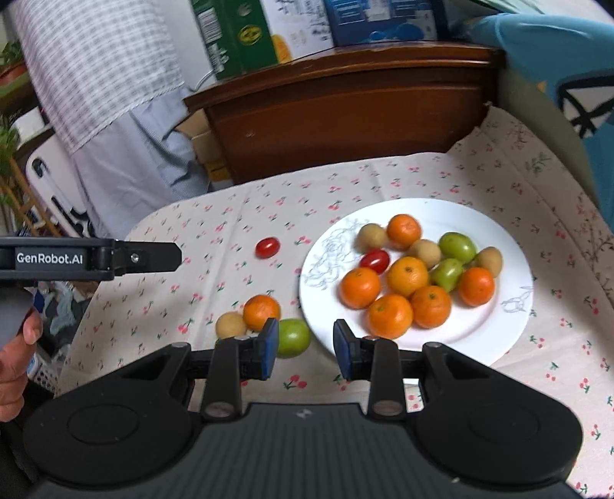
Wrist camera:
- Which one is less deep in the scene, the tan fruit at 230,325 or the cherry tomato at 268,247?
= tan fruit
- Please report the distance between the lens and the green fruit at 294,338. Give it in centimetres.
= 20.3
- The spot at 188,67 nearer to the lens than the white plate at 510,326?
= no
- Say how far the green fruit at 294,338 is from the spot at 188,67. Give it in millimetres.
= 915
